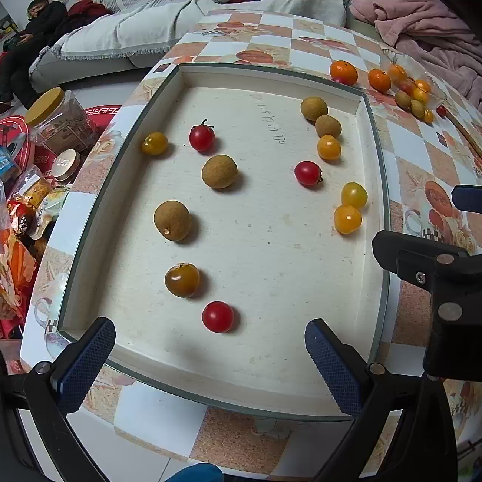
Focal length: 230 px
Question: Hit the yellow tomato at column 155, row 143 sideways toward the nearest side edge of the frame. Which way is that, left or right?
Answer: left

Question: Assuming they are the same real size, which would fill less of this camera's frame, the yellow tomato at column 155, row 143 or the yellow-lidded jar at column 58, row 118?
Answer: the yellow-lidded jar

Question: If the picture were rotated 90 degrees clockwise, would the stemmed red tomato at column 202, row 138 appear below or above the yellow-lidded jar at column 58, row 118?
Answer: below

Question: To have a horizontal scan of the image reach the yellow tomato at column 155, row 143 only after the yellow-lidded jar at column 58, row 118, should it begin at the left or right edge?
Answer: left

